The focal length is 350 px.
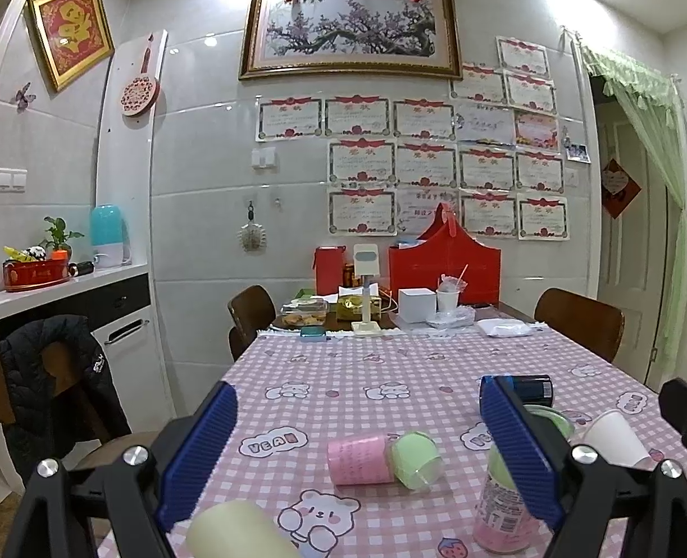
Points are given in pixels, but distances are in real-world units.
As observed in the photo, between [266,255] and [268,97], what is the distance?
27.12 inches

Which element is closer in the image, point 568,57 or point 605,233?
point 568,57

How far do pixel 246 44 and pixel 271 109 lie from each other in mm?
376

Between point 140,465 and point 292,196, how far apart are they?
1.39m

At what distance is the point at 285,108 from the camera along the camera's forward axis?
1.33 m

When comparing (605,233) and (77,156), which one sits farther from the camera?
(605,233)

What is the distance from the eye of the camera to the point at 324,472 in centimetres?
36.9

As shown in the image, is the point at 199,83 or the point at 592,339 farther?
the point at 199,83

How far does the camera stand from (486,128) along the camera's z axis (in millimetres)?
1320

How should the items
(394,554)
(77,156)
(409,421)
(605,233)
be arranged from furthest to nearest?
(605,233)
(77,156)
(409,421)
(394,554)

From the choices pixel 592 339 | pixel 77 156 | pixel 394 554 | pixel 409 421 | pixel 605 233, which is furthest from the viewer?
pixel 605 233

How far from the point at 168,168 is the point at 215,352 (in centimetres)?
87.3

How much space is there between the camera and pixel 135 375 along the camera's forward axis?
1261 millimetres

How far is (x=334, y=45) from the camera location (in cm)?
126.9

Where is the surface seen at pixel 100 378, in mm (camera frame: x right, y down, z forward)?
(-716, 283, 801)

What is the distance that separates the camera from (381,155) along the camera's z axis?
1356 millimetres

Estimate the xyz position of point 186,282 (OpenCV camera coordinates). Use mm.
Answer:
(-709, 10, 1454)

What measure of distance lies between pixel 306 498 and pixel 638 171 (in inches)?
101.93

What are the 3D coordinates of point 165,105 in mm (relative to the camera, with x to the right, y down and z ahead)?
(-846, -821, 1331)

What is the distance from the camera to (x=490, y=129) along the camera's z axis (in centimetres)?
131.9

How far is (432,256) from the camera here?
1.20 m

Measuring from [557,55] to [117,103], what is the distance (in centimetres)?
222.4

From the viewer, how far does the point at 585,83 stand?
1.24 m
